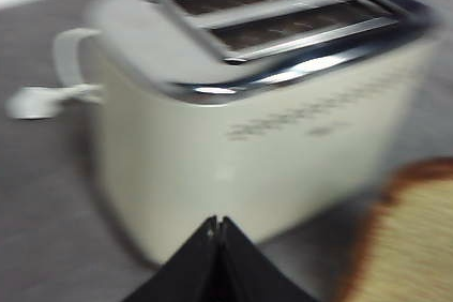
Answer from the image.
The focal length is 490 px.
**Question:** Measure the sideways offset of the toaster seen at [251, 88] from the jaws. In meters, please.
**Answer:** That's 0.019 meters right.

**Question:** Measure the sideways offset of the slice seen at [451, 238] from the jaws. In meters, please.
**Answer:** That's 0.147 meters right.

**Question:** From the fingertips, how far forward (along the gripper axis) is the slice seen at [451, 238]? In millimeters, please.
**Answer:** 151 millimeters from the fingertips.

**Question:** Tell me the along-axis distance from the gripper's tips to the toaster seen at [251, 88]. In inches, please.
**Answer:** The toaster seen at [251, 88] is 6.0 inches ahead.

